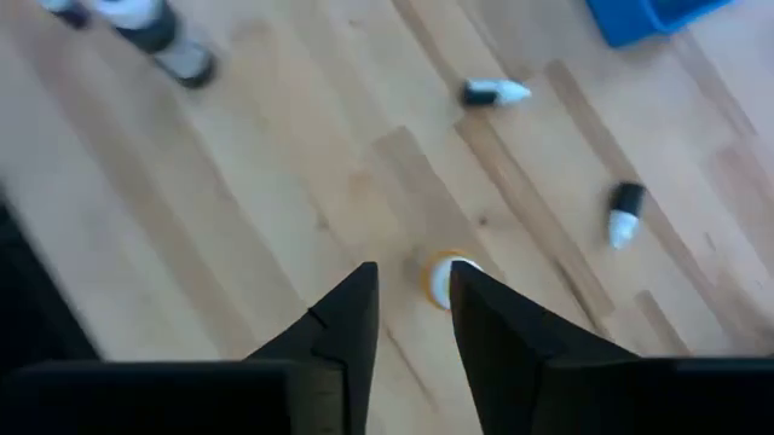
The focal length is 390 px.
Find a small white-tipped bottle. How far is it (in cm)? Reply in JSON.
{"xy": [630, 191], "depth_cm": 28.4}
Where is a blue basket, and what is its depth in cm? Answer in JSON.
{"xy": [630, 18], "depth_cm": 26.7}
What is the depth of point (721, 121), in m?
0.30
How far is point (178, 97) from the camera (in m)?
0.29
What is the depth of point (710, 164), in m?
0.30
